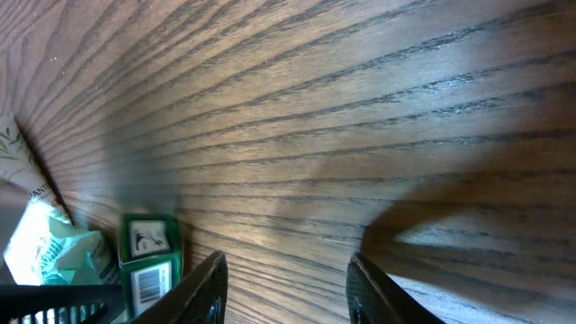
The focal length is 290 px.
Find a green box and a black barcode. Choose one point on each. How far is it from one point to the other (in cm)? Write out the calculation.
Green box: pixel (150, 246), depth ≈ 15.0 cm
Black barcode: pixel (148, 278), depth ≈ 14.9 cm
Offset across the image ≈ 1.7 cm
Depth offset = 15.0 − 14.9 = 0.1 cm
Distance = √(offset across the image² + depth offset²) = √(1.7² + 0.1²) = 1.7 cm
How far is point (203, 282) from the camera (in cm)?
7.2
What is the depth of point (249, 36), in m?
0.10
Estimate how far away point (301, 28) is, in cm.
8.6
